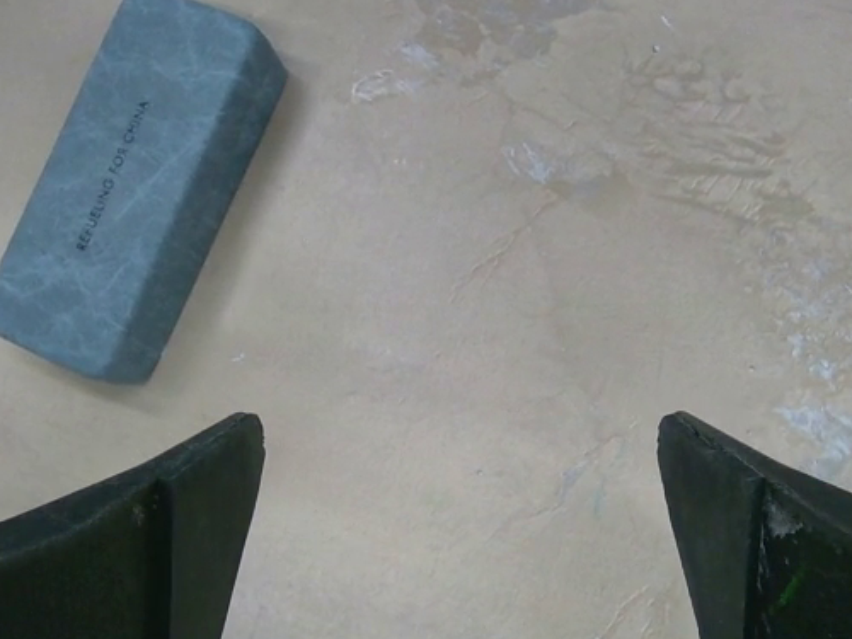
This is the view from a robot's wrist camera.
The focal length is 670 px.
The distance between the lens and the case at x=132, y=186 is 27 centimeters.
